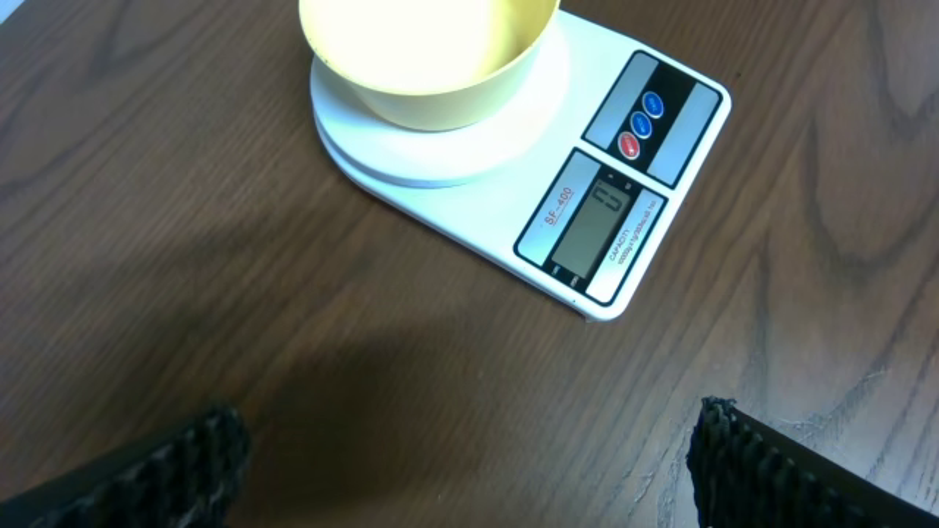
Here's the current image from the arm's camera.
jaw tips to the scale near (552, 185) forward along the gripper's axis - 168 millimeters
left/right shift for the scale - Right by 42 millimeters
